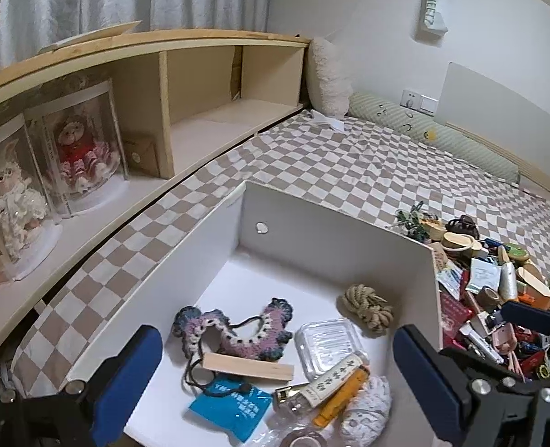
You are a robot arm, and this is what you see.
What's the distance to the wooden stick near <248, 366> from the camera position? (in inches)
10.0in.

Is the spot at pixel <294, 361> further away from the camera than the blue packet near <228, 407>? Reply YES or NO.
YES.

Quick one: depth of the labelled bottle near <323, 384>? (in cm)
23.6cm.

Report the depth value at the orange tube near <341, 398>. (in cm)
23.1cm.

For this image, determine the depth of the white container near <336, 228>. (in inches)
13.7in.

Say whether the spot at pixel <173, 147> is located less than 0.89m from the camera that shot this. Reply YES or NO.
YES.

